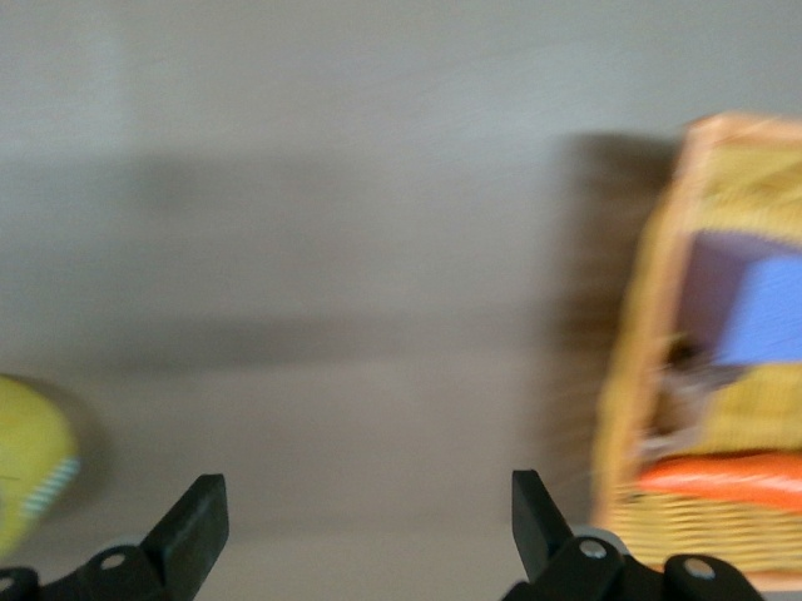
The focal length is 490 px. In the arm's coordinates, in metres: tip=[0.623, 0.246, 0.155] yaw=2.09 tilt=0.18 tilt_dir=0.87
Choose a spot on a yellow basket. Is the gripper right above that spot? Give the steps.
Yellow basket: pixel (736, 182)
Going straight down, the gripper lands at: (369, 330)
Offset right in the picture ≈ 0.210 m
Offset up in the picture ≈ 0.090 m
Picture right, in the arm's axes = (cos(yaw), sin(yaw)) = (cos(2.09), sin(2.09)) = (-0.496, 0.868)
Picture up, in the arm's axes = (-sin(yaw), cos(yaw)) = (-0.868, -0.496)
Move = offset right × picture right + offset up × picture up = 0.210 × (-0.496, 0.868) + 0.090 × (-0.868, -0.496) = (-0.182, 0.138) m
New position = tip + move = (0.623, 0.246) + (-0.182, 0.138) = (0.441, 0.384) m
Length of the move = √((-0.182)² + 0.138²) = 0.228 m
Lined up (within 0.02 m)? 0.228 ≥ 0.02, so no
